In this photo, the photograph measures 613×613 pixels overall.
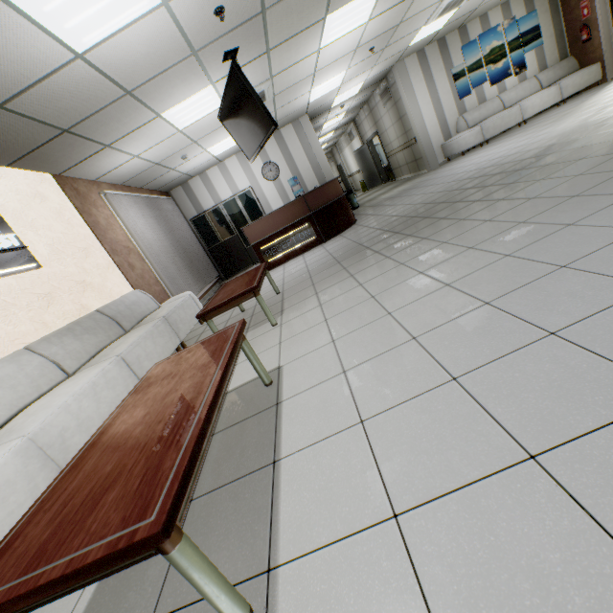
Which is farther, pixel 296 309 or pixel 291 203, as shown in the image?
pixel 291 203

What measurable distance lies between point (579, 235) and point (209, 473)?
288 centimetres

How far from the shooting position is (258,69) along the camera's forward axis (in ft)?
17.0

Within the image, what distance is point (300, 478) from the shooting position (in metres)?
1.41

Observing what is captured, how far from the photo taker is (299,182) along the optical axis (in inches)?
394

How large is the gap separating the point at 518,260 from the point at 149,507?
2.57m

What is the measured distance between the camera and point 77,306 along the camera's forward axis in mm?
4195

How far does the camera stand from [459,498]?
1.02m

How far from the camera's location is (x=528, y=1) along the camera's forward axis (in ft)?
29.3

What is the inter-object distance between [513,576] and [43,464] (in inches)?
105

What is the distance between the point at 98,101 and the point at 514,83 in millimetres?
11604

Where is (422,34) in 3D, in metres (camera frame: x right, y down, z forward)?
(2.97, -6.96, 7.83)

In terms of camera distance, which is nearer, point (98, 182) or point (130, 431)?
point (130, 431)

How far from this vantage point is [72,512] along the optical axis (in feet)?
3.39

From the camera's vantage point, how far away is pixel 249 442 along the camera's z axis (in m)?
1.83

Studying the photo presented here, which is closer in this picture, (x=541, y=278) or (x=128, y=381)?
(x=541, y=278)

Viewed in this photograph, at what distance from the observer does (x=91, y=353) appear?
3.65m

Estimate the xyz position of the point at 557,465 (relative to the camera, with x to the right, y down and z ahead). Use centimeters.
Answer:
(79, 50, 97)

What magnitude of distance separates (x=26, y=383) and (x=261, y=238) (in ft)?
16.7

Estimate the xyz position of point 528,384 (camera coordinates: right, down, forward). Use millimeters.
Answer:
(923, 325, 1275)

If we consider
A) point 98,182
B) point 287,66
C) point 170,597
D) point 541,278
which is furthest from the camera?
point 98,182

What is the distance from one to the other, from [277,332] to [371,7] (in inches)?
227

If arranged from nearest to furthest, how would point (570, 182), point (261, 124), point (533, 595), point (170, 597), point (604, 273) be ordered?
point (533, 595) → point (170, 597) → point (604, 273) → point (570, 182) → point (261, 124)
